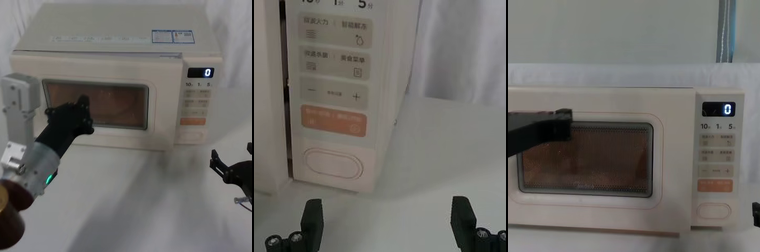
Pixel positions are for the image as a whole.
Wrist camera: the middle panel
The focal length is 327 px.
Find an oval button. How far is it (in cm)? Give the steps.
Pixel: (333, 163)
Opposite edges: (304, 158), (362, 169)
Apparent size = √((362 − 304)² + (169 − 158)²) = 59 px
Actual size ≈ 5.7 cm
Distance from the camera = focal length × actual size / apparent size = 327 × 5.7 / 59 = 31.6 cm
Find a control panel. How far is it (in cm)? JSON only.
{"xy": [335, 48], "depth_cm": 25.3}
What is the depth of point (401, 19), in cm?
29.4
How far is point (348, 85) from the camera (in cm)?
26.5
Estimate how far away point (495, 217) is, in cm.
31.6
